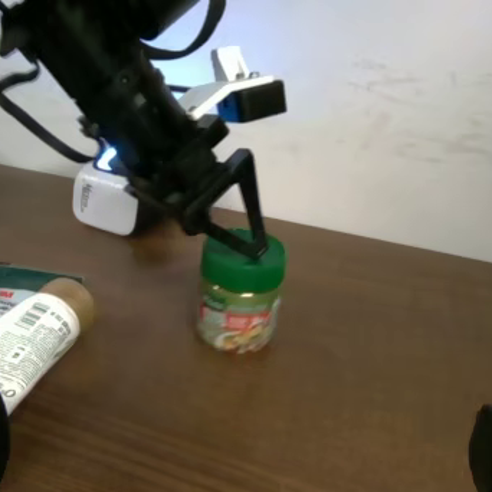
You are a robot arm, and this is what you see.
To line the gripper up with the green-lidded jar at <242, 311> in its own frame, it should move 10 mm right and 115 mm down.
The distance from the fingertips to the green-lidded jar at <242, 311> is 264 mm.
